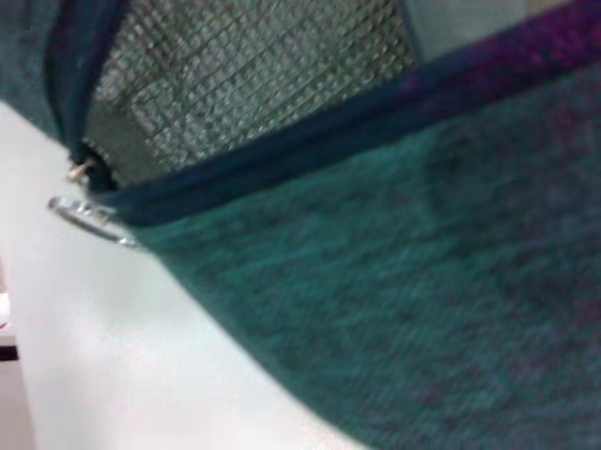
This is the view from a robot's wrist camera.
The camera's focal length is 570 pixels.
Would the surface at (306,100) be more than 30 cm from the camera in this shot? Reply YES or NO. NO
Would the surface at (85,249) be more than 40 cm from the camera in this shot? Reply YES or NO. NO
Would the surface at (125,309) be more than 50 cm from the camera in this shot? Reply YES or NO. NO
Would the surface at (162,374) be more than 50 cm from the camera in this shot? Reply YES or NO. NO
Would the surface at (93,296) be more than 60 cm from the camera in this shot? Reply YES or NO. NO
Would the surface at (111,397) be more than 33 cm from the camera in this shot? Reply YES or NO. NO
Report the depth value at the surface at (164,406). 24.1 cm
